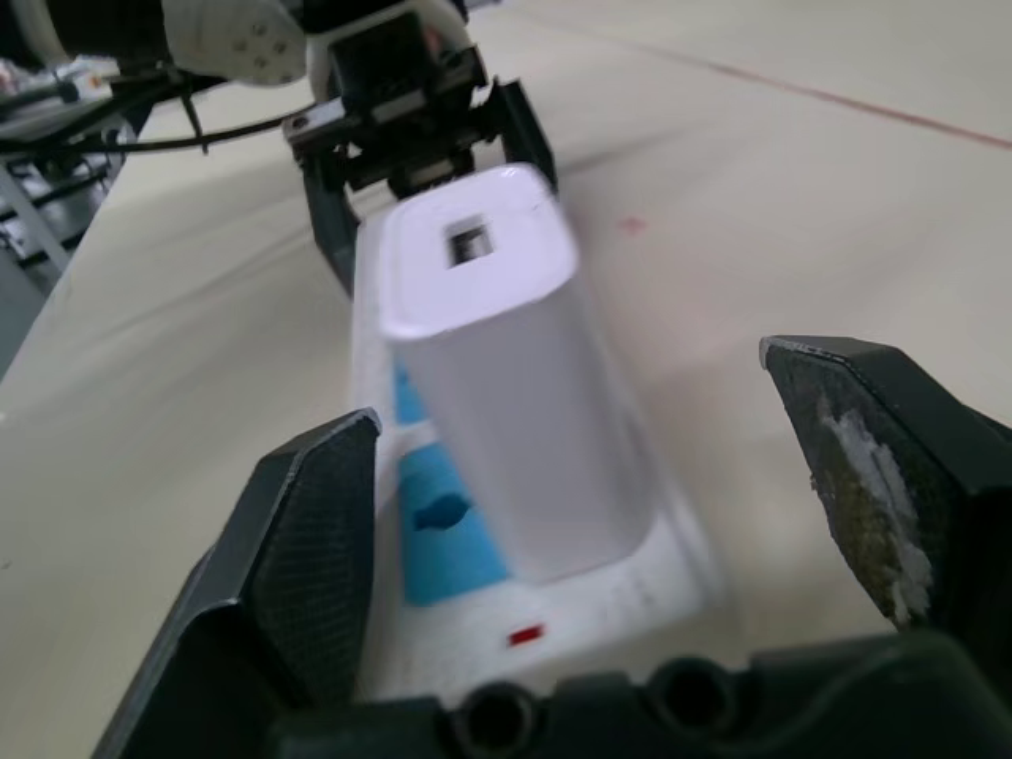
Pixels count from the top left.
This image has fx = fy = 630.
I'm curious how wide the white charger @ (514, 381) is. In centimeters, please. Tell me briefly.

Maybe 2.3 cm.

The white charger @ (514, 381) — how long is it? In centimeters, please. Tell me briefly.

Estimated 6.5 cm.

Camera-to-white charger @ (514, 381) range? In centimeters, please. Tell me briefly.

Maybe 7.5 cm.

